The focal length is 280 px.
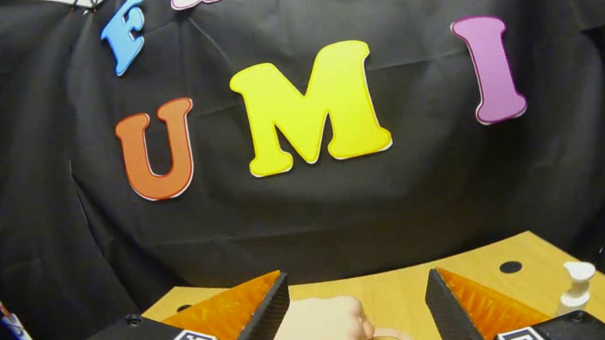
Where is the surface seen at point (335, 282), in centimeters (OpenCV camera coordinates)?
(6.9, 31.7, 62.9)

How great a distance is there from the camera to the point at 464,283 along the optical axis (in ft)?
0.344

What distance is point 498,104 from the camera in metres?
0.510

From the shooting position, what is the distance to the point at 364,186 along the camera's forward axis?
602mm

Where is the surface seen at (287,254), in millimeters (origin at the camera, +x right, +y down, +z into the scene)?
(-44, 236, 661)

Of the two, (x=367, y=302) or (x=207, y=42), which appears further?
(x=207, y=42)

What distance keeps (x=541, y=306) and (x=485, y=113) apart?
19.32 inches

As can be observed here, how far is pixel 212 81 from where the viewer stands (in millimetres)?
671

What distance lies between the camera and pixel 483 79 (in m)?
0.514

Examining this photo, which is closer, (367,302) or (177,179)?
(367,302)

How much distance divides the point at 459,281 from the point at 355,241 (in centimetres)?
53.3

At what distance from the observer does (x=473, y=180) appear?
548mm

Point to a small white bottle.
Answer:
[577,286]

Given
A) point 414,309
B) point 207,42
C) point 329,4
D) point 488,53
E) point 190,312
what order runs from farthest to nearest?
1. point 207,42
2. point 329,4
3. point 488,53
4. point 414,309
5. point 190,312

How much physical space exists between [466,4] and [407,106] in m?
0.382

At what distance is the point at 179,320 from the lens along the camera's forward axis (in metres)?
0.088

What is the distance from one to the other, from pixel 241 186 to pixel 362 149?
0.308 meters

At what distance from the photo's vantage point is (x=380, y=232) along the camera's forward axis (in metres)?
0.608
